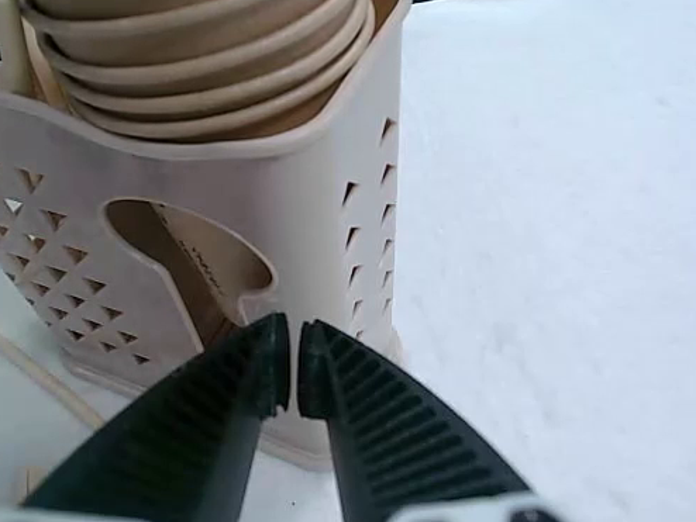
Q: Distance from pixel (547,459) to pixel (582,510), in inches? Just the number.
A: 0.8
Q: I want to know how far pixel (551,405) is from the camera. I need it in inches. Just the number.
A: 10.0
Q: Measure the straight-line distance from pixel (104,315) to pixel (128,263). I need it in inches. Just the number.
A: 2.0
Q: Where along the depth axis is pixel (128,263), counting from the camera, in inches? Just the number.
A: 7.1
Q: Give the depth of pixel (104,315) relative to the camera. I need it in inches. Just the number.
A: 8.7
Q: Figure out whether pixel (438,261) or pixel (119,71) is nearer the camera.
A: pixel (119,71)
